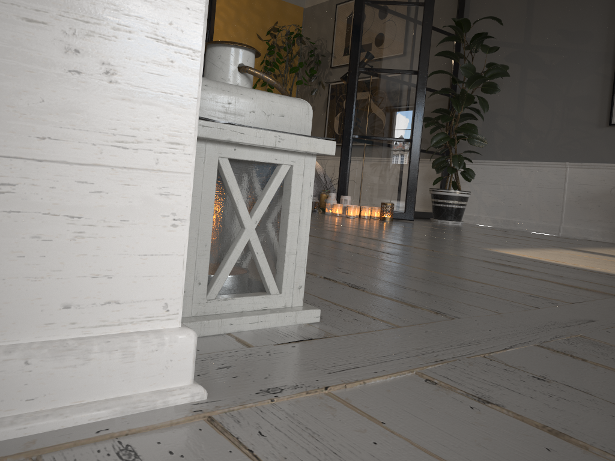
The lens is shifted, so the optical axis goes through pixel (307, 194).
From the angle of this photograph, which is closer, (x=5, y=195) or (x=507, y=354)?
(x=5, y=195)

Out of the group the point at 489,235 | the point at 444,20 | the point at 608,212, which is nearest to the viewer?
the point at 489,235

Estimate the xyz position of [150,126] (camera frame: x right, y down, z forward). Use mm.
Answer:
(-159, -68, 539)

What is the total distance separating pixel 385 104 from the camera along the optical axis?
4.35 metres

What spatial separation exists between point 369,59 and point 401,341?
12.4 ft

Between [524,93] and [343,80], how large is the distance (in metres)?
1.63

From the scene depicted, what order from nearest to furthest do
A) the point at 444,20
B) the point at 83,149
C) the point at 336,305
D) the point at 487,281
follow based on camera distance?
the point at 83,149 < the point at 336,305 < the point at 487,281 < the point at 444,20

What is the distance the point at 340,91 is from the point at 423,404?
6.13 metres

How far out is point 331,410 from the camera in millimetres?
582

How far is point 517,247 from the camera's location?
288 cm

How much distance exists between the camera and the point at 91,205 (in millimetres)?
509

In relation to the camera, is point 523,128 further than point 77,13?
Yes

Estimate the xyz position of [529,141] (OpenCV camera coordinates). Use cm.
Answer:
(191, -45, 458)

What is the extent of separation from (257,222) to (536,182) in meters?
4.17

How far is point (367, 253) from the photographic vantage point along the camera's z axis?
6.61 feet

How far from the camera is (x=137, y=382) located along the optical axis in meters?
0.53

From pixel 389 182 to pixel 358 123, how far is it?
55 cm

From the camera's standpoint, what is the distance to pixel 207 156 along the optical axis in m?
0.80

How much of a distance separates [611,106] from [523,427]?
13.6 ft

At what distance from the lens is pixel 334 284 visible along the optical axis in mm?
1312

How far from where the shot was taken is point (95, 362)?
0.51m

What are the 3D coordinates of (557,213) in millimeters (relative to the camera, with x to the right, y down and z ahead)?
(2048, 157, 4351)

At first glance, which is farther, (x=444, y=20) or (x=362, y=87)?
(x=444, y=20)
